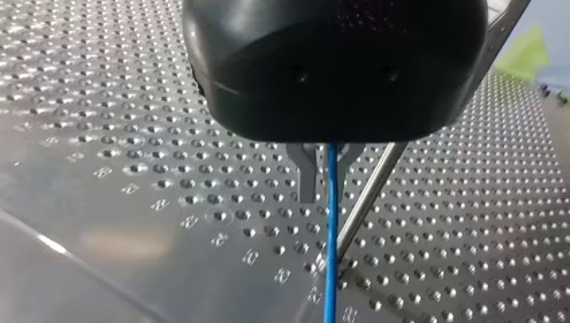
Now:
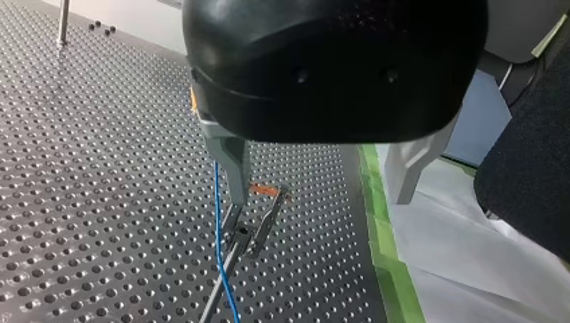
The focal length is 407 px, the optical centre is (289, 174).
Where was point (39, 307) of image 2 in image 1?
[145, 173]
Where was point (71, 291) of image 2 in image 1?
[186, 168]
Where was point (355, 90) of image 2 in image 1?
on the gripper
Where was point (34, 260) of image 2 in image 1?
[155, 130]
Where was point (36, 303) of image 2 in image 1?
[143, 168]
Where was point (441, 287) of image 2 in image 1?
out of view
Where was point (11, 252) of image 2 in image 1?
[133, 117]
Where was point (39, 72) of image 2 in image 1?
out of view
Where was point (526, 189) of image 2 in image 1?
out of view
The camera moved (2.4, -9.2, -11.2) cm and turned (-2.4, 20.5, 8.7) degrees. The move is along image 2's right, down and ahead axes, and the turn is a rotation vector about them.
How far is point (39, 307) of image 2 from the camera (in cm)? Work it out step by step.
In image 1: (145, 173)
Lens distortion: small
Without the rotation = (145, 173) rotated by (2.4, -20.5, -8.7) degrees = (-51, 193)
Shift in y = 193 - 307 = -114 px
Pixels from centre = 193 - 174 = 19 px
Depth = (focal length * move down - pixels from centre * move ahead) / shift = (407 * (-9.2) - 19 * (-11.2)) / (-114) = (-3744.4 - (-212.8)) / (-114) = -3531.6 / (-114) = 31.0 cm
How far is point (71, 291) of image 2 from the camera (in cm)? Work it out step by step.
In image 1: (186, 168)
Lens distortion: small
Without the rotation = (186, 168) rotated by (2.4, -20.5, -8.7) degrees = (7, 179)
Shift in y = 179 - 291 = -112 px
Pixels from centre = 179 - 174 = 5 px
Depth = (focal length * move down - pixels from centre * move ahead) / shift = (407 * (-9.2) - 5 * (-11.2)) / (-112) = (-3744.4 - (-56)) / (-112) = -3688.4 / (-112) = 32.9 cm
